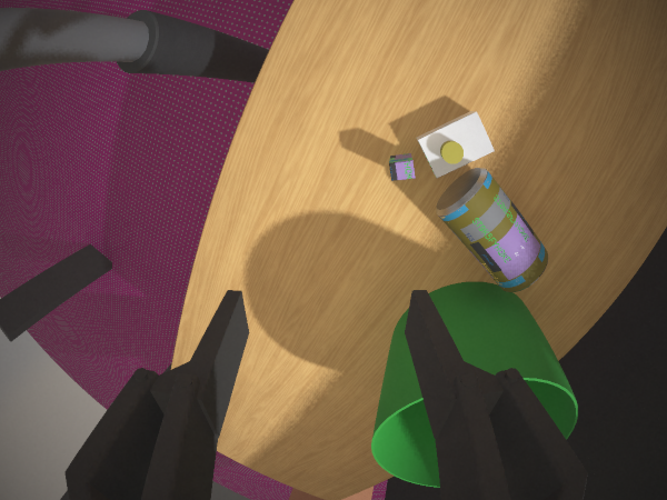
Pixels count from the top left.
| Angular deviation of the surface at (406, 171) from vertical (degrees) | 90 |
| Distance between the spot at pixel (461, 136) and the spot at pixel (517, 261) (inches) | 5.1 |
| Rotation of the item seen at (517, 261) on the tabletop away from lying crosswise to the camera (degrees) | 42 |
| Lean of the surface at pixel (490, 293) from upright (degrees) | 4 |
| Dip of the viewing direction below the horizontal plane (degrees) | 62 |
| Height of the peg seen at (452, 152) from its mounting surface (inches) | 0.5 |
